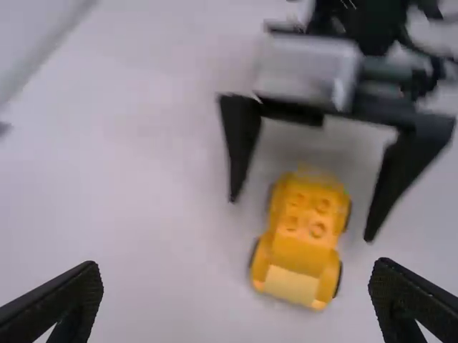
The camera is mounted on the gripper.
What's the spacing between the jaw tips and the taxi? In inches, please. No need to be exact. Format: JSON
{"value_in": 3}
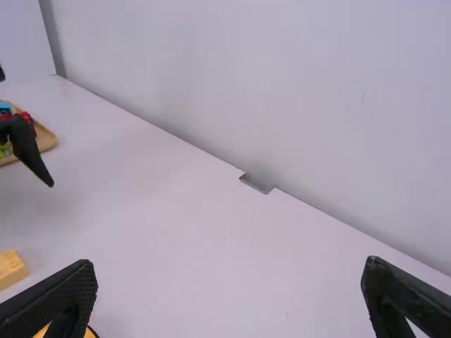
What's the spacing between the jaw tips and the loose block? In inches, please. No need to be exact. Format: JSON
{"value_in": 13}
